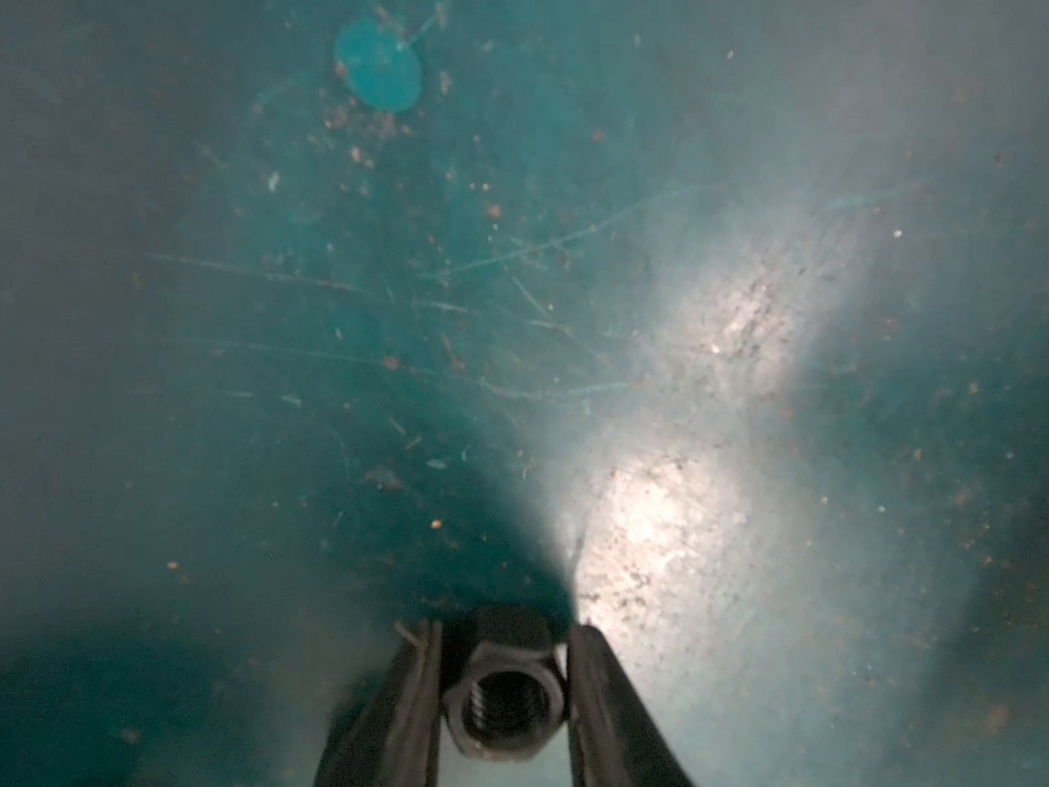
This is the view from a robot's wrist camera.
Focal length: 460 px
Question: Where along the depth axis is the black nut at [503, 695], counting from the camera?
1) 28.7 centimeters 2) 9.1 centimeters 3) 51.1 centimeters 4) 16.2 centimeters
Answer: 2

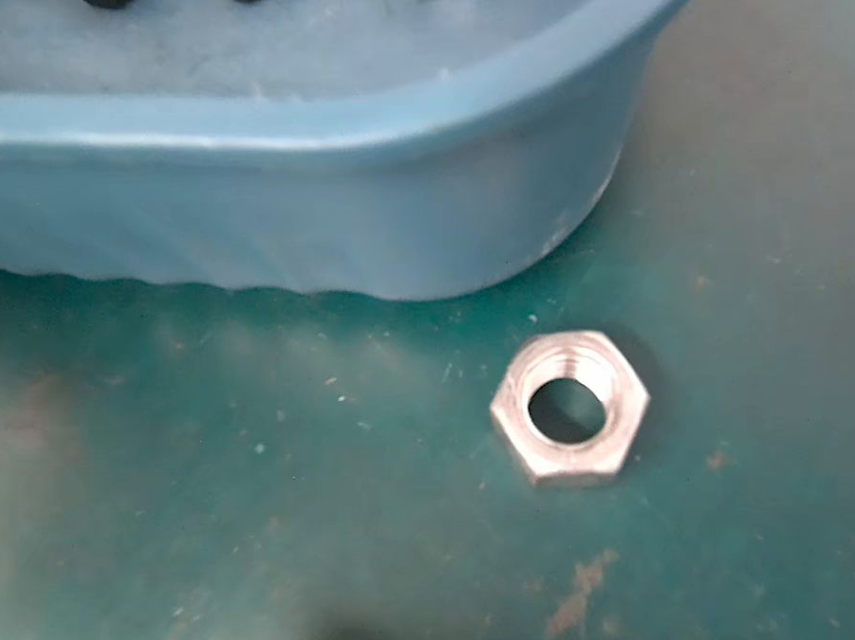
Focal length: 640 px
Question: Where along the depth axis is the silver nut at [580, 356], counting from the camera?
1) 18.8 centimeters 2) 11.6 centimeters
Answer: 2

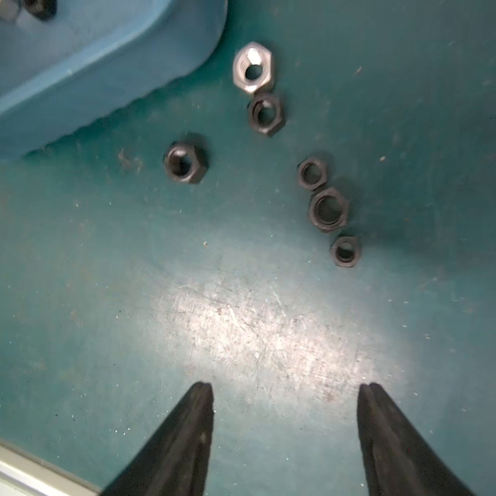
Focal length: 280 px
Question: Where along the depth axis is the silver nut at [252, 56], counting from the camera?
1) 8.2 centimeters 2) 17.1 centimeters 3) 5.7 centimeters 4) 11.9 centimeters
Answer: 2

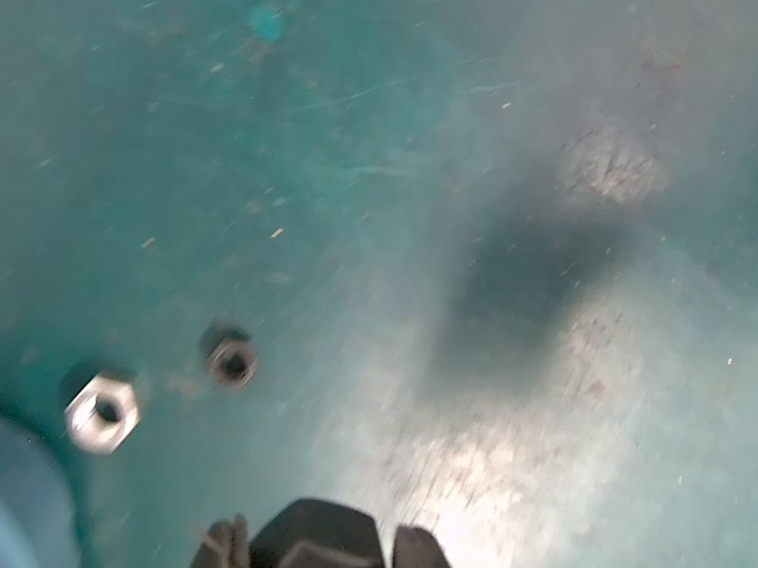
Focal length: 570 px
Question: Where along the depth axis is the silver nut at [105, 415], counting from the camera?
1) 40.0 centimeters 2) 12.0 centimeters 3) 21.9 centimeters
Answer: 3

